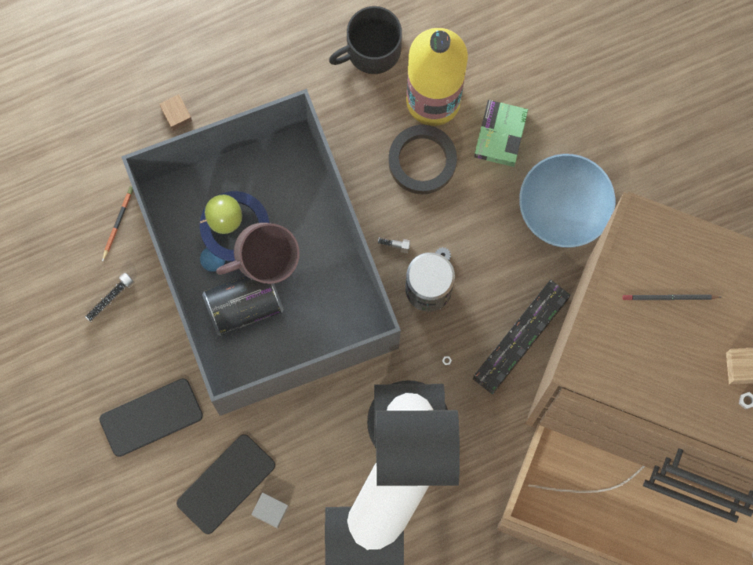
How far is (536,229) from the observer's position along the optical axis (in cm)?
318.6

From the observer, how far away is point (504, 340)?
10.268 feet

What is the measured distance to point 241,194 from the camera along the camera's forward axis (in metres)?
3.14

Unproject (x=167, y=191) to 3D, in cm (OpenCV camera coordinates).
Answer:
(-33.3, -14.6, 321.6)

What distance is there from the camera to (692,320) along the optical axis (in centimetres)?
270.7

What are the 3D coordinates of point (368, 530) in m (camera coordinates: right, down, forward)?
(-0.011, 0.327, 2.661)

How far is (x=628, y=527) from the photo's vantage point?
3.11 m

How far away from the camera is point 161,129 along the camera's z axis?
10.625 ft

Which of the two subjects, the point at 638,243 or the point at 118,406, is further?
the point at 118,406

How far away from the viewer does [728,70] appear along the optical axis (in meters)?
3.26

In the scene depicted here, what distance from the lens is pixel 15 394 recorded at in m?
3.16

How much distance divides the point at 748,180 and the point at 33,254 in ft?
3.76

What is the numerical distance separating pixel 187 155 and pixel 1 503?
0.61m

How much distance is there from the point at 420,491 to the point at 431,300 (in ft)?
1.74

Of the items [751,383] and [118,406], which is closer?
[751,383]

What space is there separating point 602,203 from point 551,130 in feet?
0.48
